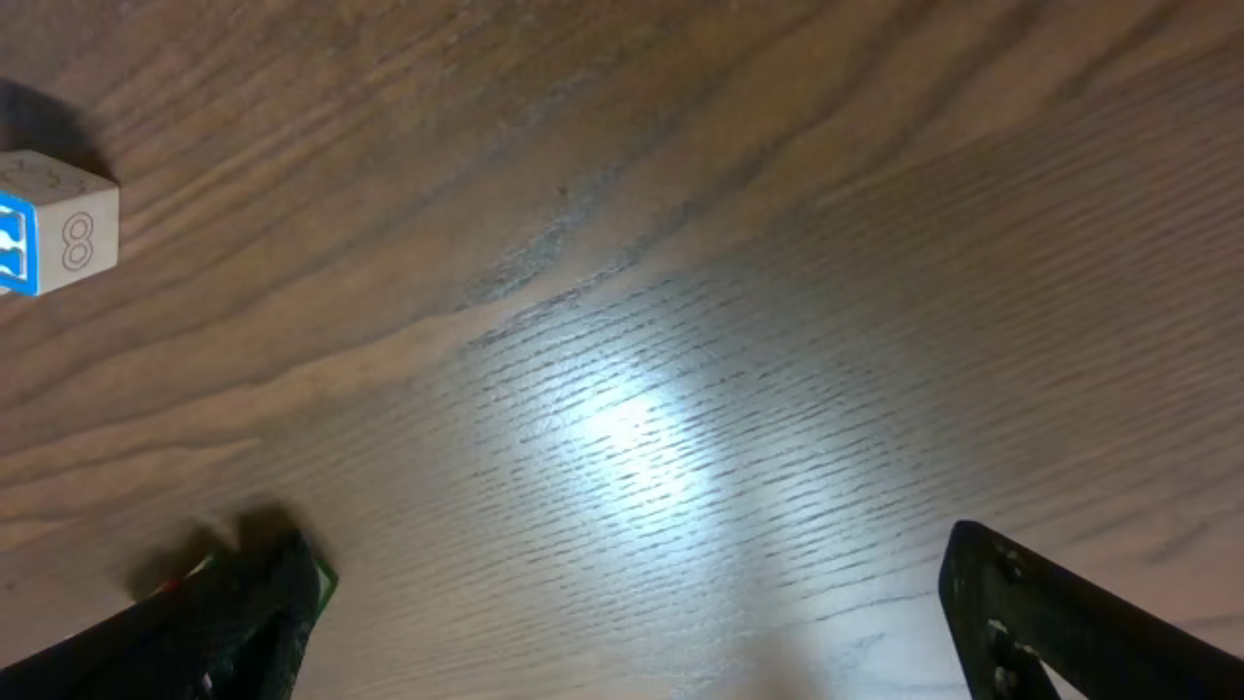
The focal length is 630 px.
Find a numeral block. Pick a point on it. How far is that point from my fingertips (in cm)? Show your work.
Where the fingertips would meet: pixel (615, 579), depth ~ 9.5 cm
Numeral block: pixel (59, 201), depth ~ 18.0 cm
Ahead = object depth - fingertip depth = 18.0 - 9.5 = 8.5 cm
Right of the fingertips ~ -16.0 cm
Down from the fingertips ~ -7.7 cm
Total distance = sqrt(ahead**2 + right**2 + down**2) = sqrt(8.5**2 + (-16.0)**2 + (-7.7)**2) = 19.7 cm
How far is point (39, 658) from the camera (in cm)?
6.2
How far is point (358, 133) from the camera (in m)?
0.187
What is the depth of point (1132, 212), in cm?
18.1
